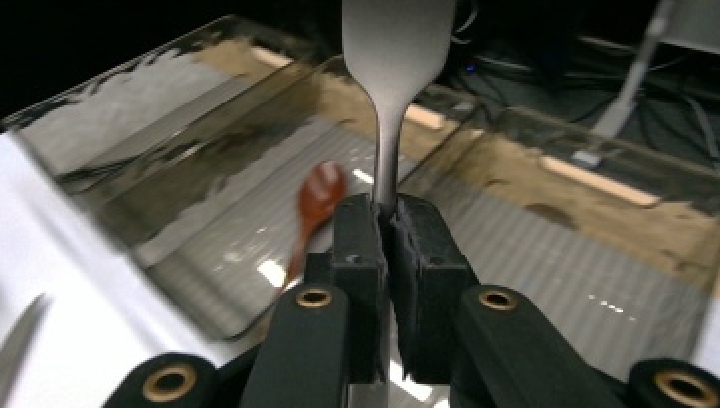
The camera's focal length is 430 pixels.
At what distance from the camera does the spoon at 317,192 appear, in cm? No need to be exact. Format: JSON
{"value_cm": 37}
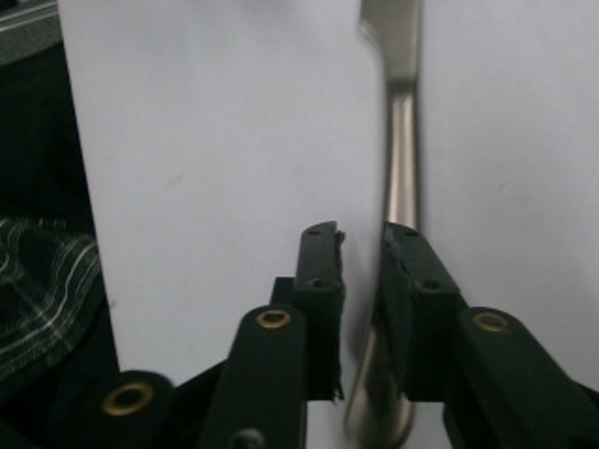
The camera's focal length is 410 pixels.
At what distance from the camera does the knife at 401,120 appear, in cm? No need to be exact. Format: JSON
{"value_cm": 13}
